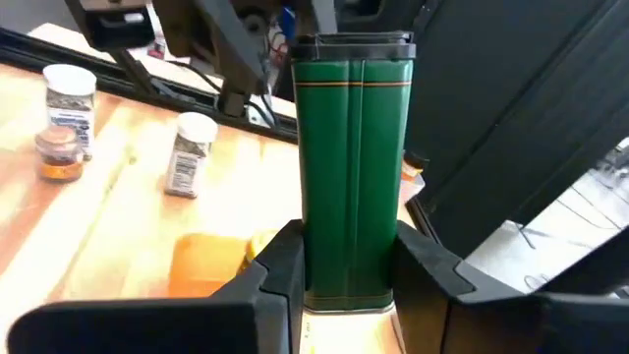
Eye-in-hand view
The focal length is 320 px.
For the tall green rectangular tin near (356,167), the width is 27 millimetres.
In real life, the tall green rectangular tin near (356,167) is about 79 millimetres long.
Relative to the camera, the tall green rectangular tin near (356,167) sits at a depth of 85 millimetres.
